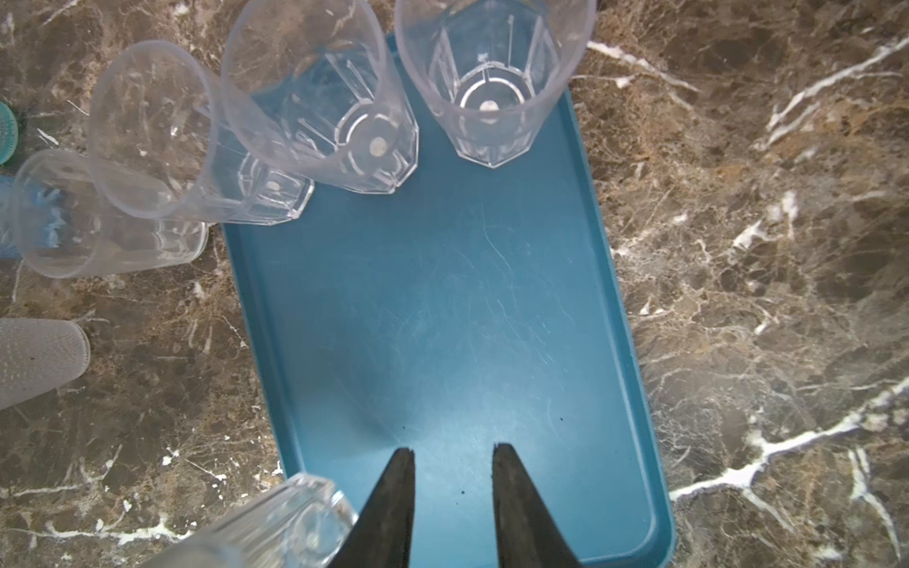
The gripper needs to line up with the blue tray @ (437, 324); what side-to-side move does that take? left 13 millimeters
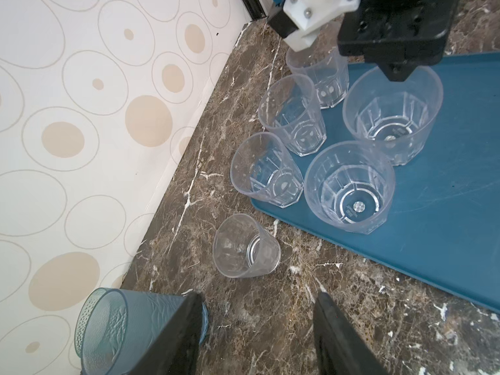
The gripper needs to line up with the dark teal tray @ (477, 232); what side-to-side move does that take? right 219 millimeters
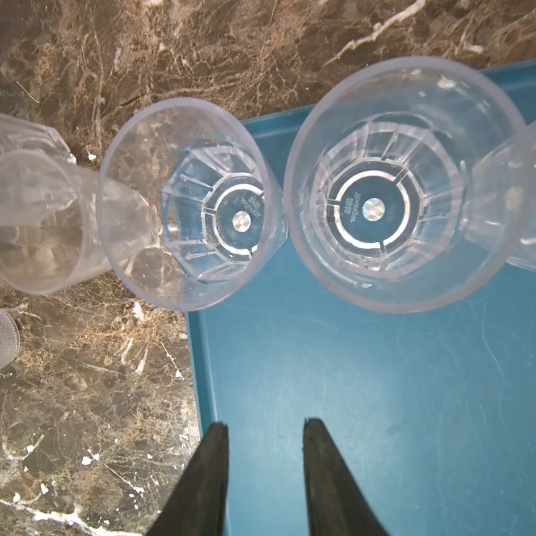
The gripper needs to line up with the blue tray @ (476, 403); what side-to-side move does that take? right 135 millimeters
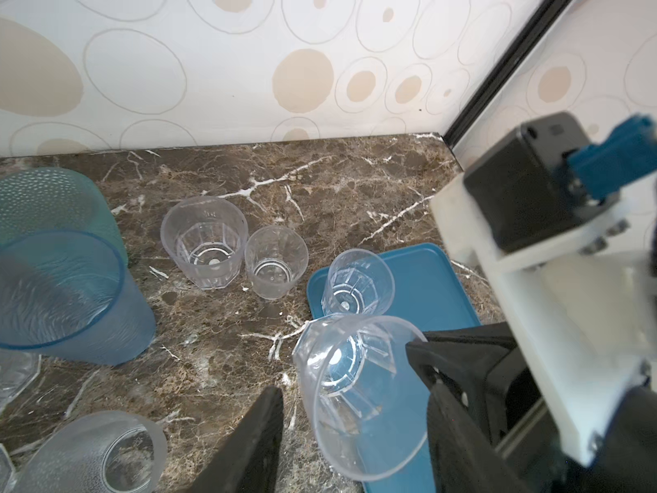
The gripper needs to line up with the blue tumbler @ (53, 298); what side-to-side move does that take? left 265 millimeters
